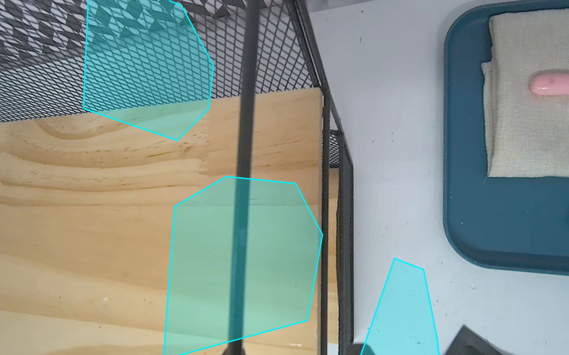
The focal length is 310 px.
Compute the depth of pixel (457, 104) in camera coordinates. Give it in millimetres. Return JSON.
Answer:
{"value_mm": 314}
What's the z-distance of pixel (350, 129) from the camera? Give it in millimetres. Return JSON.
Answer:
{"value_mm": 333}
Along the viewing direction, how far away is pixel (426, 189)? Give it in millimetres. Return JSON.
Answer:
{"value_mm": 306}
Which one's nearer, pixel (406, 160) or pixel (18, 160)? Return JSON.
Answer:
{"value": "pixel (18, 160)"}
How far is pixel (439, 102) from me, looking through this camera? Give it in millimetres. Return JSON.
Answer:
{"value_mm": 320}
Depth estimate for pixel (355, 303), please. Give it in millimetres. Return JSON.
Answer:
{"value_mm": 300}
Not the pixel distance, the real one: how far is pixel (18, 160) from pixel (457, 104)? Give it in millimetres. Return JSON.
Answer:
{"value_mm": 376}
